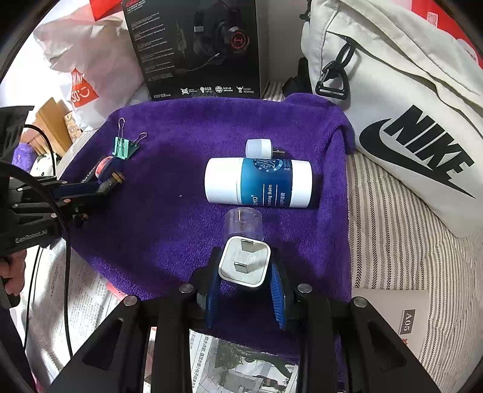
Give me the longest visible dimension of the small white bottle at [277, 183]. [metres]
0.074 meters.

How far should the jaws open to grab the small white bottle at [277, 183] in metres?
0.033 meters.

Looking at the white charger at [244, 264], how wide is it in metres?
0.026 meters.

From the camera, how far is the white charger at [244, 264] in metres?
0.099 meters.

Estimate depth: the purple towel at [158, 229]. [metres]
0.145 meters.

